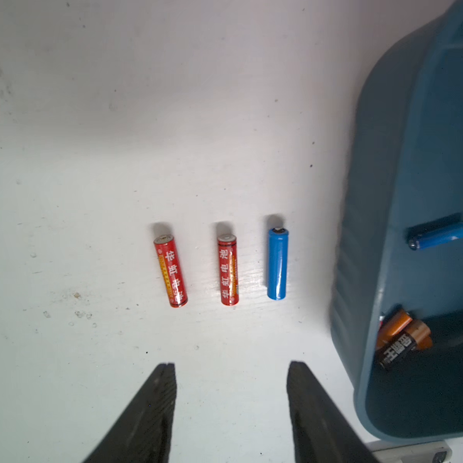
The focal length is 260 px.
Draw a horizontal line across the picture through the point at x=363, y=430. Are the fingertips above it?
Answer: yes
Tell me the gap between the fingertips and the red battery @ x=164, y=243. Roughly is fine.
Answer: approximately 9 cm
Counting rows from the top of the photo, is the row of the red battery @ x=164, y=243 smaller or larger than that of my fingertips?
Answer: smaller
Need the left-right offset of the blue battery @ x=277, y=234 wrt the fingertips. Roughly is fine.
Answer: 3 cm right
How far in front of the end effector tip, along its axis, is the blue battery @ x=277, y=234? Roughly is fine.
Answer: approximately 9 cm
